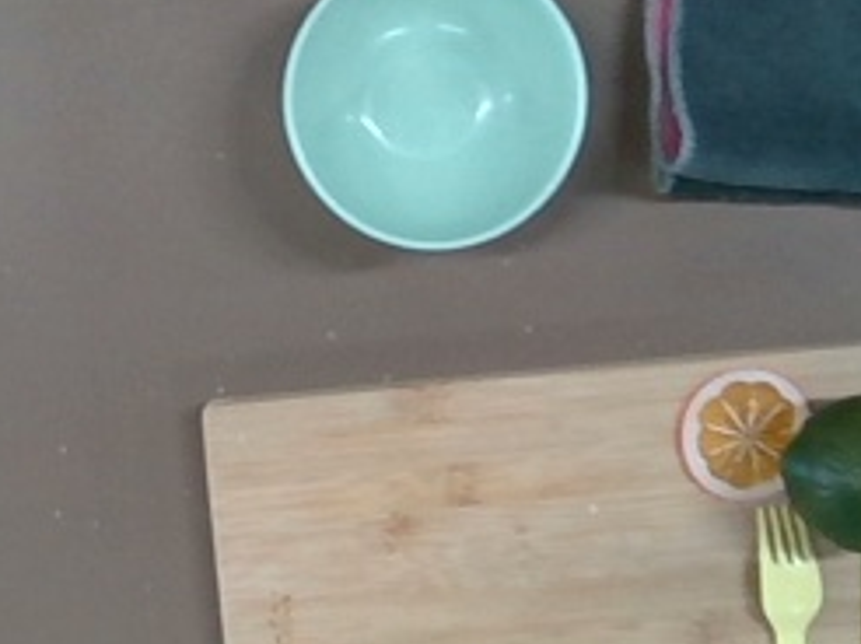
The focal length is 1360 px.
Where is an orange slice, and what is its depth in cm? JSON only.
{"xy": [740, 418], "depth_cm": 57.8}
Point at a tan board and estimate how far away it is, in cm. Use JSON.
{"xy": [460, 565], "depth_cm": 59.0}
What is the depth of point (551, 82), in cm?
54.7
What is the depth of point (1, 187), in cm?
59.6
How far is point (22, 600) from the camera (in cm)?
61.1
